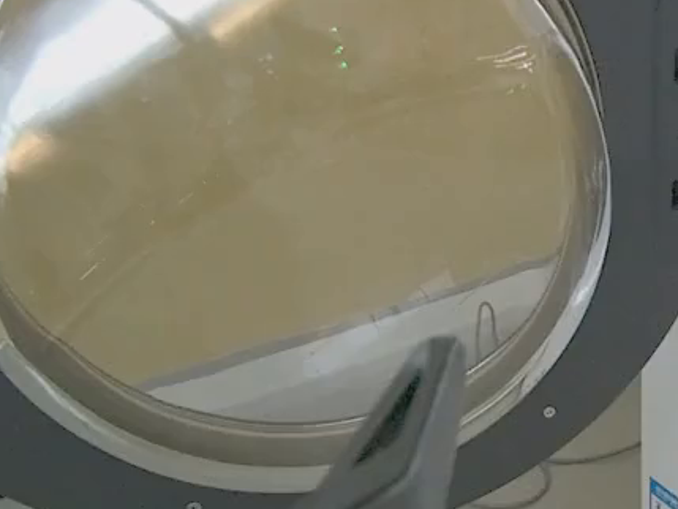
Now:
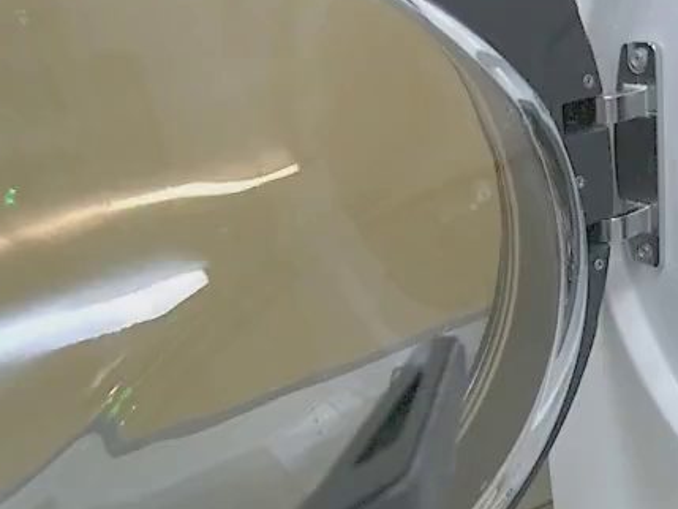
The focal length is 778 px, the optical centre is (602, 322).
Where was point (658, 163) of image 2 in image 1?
out of view
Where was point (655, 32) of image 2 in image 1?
out of view
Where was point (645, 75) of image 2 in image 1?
out of view
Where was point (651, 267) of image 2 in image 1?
out of view
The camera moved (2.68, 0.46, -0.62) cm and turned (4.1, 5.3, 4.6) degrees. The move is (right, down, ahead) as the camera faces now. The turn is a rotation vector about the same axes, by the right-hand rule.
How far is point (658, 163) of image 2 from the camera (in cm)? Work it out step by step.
Match in image 1: out of view, so can't triangulate
Depth ≈ 48.4 cm
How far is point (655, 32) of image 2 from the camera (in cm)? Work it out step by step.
Match in image 1: out of view, so can't triangulate
Depth ≈ 45.6 cm
